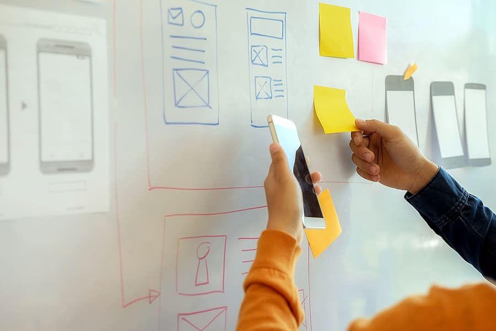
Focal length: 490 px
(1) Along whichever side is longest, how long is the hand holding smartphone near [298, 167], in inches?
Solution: about 5.3 inches
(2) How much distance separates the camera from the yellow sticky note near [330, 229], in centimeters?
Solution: about 61.4 centimeters
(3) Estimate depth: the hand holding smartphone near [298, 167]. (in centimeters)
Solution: about 54.5 centimeters
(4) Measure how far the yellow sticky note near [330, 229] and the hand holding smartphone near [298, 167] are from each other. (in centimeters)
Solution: about 11.4 centimeters
